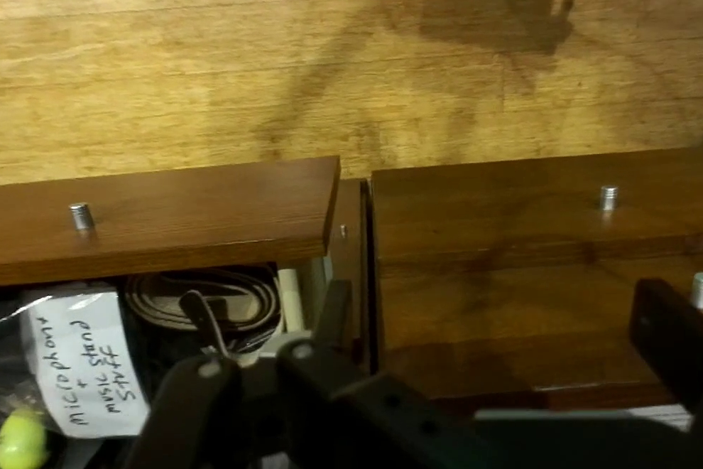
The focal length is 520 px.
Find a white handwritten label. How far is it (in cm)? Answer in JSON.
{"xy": [82, 367], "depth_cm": 38.4}
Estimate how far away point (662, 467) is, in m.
0.080
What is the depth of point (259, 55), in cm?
118.0
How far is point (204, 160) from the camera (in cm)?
126.6
